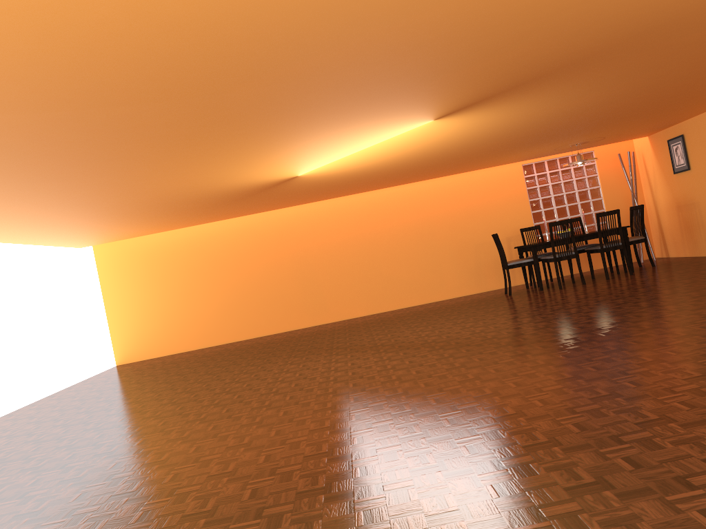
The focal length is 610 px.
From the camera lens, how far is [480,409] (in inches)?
111

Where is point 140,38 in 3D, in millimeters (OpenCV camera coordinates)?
(-755, -807, 2179)

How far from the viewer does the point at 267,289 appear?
8.84m

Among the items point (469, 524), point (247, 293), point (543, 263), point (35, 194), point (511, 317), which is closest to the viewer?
point (469, 524)

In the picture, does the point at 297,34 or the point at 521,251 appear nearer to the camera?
the point at 297,34

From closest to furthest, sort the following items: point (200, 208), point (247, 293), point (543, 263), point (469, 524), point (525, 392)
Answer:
point (469, 524)
point (525, 392)
point (200, 208)
point (543, 263)
point (247, 293)

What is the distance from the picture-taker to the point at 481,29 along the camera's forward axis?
2792 mm

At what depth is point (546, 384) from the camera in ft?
9.97

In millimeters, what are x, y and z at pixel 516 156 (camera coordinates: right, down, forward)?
(2084, -1379, 7813)

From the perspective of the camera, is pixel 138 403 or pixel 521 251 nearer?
pixel 138 403

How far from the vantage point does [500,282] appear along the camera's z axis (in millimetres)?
8890

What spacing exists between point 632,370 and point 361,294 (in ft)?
19.7

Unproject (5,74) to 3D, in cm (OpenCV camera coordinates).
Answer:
(-128, -70, 226)

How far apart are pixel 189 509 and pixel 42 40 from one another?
1732mm

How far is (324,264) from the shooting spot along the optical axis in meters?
8.85

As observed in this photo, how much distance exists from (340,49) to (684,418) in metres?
2.01

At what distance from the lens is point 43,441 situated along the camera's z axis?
4180 mm

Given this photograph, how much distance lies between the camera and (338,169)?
603 centimetres

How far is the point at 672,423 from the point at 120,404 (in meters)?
4.29

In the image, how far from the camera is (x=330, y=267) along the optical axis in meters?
8.85

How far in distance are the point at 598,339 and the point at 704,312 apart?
32.9 inches

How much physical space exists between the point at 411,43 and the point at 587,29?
1.00 meters

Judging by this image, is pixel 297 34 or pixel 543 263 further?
pixel 543 263
